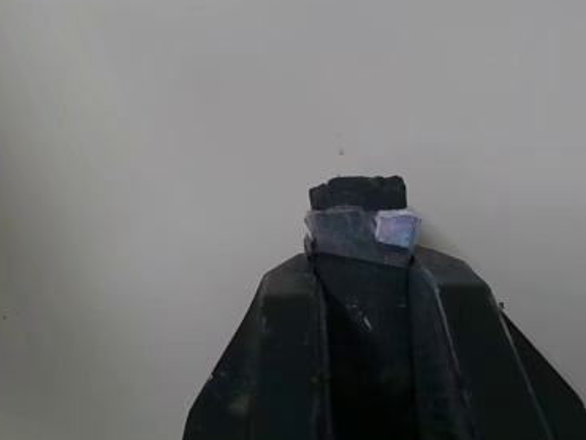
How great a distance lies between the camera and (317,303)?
7.8cm

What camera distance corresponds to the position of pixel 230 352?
7.3 cm

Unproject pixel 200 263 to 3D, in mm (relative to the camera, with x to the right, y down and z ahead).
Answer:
(-16, 8, 110)

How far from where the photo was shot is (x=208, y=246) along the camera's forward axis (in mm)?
111

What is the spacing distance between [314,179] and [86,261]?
0.043m

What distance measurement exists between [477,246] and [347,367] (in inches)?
1.68

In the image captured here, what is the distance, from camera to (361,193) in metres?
0.096

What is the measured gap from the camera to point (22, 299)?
0.108m

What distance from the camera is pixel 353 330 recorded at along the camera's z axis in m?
0.085

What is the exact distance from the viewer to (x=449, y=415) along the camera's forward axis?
6.7 centimetres

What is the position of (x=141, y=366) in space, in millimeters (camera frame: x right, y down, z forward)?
(-25, 24, 103)

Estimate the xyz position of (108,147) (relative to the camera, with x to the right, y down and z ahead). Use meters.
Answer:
(-0.035, -0.014, 0.120)

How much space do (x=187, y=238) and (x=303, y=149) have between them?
2.8cm

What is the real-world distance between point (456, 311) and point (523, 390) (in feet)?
0.039

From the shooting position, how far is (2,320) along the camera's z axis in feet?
0.347

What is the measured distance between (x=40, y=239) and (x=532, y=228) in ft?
0.296

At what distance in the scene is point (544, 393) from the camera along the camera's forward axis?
6.5 centimetres
